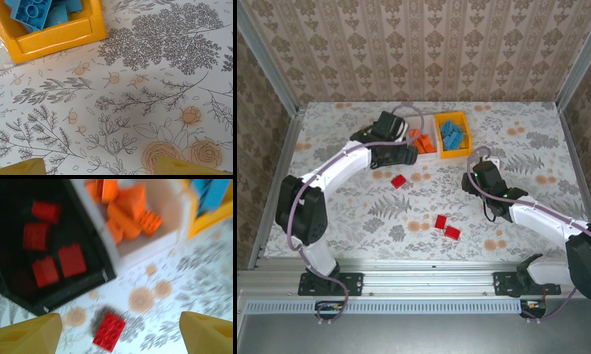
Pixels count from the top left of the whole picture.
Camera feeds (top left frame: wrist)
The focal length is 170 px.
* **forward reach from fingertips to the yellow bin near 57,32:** 14.5 centimetres
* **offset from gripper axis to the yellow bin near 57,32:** left 4.7 centimetres; up 5.7 centimetres
